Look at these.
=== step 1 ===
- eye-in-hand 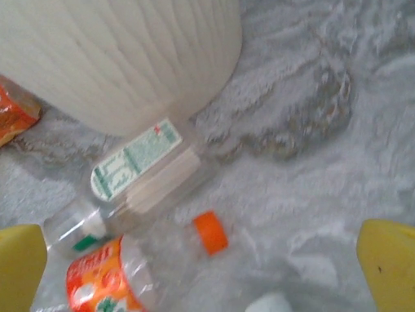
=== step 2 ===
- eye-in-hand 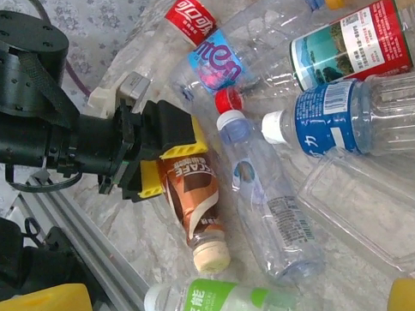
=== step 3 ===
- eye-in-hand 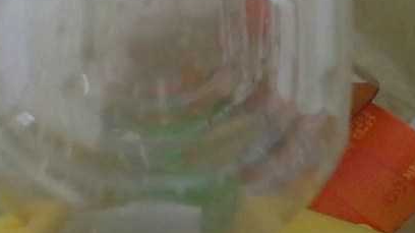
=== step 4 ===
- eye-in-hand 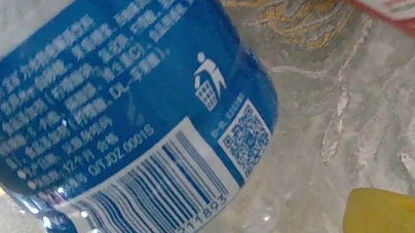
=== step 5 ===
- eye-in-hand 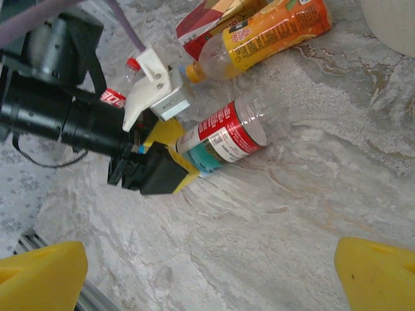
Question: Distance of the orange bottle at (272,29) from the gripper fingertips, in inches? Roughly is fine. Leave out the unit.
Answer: 11

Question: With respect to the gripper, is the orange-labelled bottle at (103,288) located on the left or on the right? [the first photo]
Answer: left

